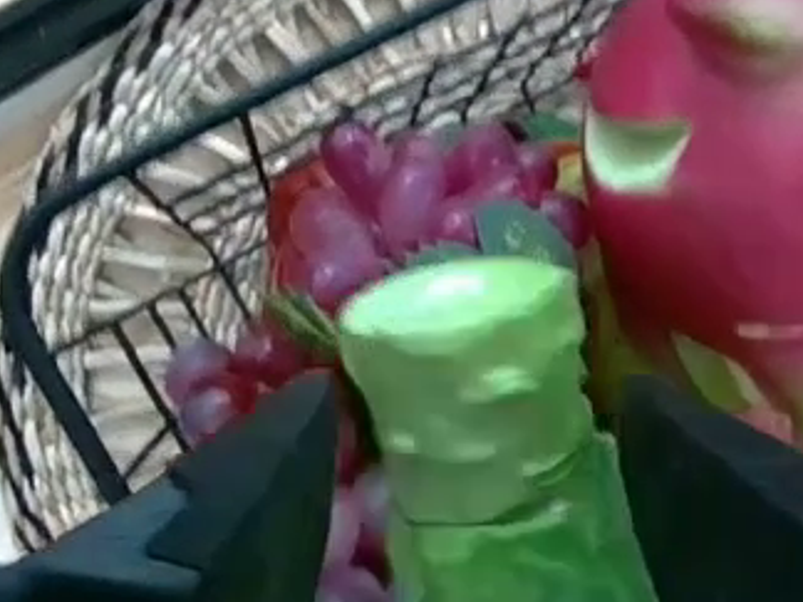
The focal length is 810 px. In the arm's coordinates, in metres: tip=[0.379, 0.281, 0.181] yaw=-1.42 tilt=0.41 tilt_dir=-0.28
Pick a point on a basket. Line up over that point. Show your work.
Basket: pixel (454, 50)
Going straight down, the gripper lands at: (358, 334)
Error right in the picture ≈ 0.034 m
Error up in the picture ≈ 0.102 m
Picture right, in the arm's axes = (cos(yaw), sin(yaw)) = (cos(-1.42), sin(-1.42)) = (0.150, -0.989)
Picture up, in the arm's axes = (-sin(yaw), cos(yaw)) = (0.989, 0.150)
Move = error right * picture right + error up * picture up = 0.034 * (0.150, -0.989) + 0.102 * (0.989, 0.150) = (0.106, -0.018) m
New position = tip + move = (0.379, 0.281) + (0.106, -0.018) = (0.485, 0.263) m
Distance to move = sqrt(0.106^2 + (-0.018)^2) = 0.108 m
Already lined up (within 0.02 m)? 0.108 >= 0.02, so no
